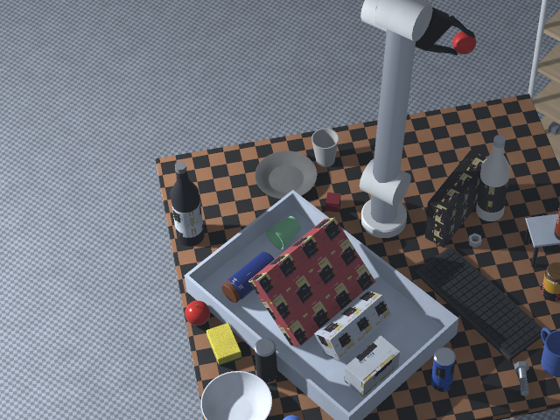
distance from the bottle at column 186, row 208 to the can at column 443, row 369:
80 cm
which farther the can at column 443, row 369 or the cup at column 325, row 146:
the cup
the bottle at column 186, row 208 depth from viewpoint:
370 cm
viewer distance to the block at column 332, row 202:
386 cm
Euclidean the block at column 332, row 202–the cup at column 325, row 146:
21 cm
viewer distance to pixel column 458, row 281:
371 cm
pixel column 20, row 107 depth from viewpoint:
529 cm
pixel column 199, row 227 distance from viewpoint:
379 cm
